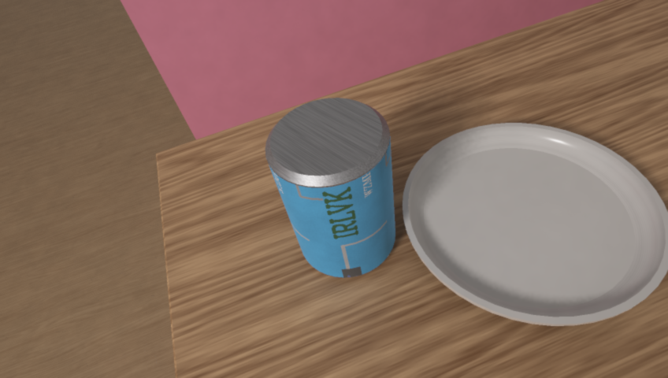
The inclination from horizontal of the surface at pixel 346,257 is 90 deg.
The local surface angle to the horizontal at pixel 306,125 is 0 deg.
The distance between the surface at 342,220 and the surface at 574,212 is 7.2 inches.
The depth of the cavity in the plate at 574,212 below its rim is 0.6 inches.
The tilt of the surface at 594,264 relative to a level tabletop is 0 deg.
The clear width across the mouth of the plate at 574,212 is 6.6 inches.
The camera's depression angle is 49 deg.
